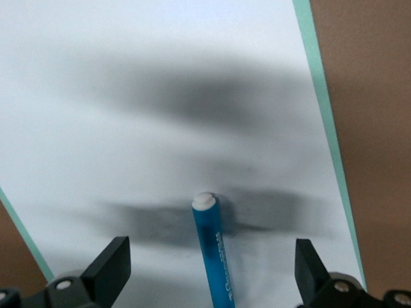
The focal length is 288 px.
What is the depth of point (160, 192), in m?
0.187
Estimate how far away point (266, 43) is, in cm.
16.3
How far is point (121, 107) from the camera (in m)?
0.172
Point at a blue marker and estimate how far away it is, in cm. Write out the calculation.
Position in the image: (216, 259)
Edge pixels: (203, 257), (225, 254)
Span in the image = √((225 − 203)² + (257 − 254)²) = 22 px
True span ≈ 1.5 cm
Distance from the camera = focal length × true span ÷ span in the image = 288 × 1.5 ÷ 22 = 19.6 cm
